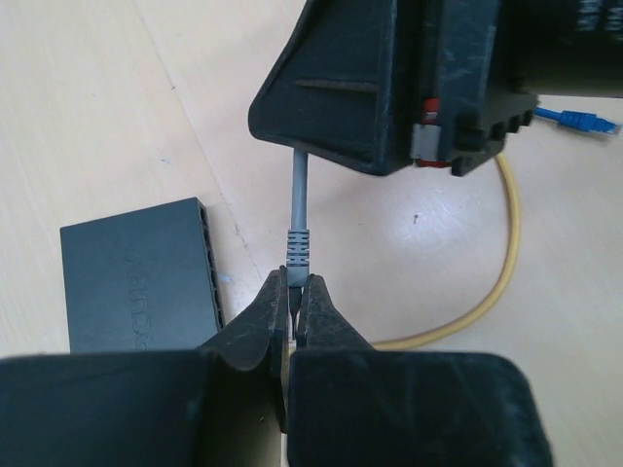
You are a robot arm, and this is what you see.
Give an estimate of the distance between the spot at (x=127, y=330) and the spot at (x=289, y=124). Use millimeters. 190
In this picture, how far from the camera is the spot at (x=553, y=186) (millimeters)? 285
Depth to the spot at (x=127, y=330), please. Use millimeters. 251
Checking: how far is the spot at (x=261, y=277) from my camera right now (millimeters)? 278
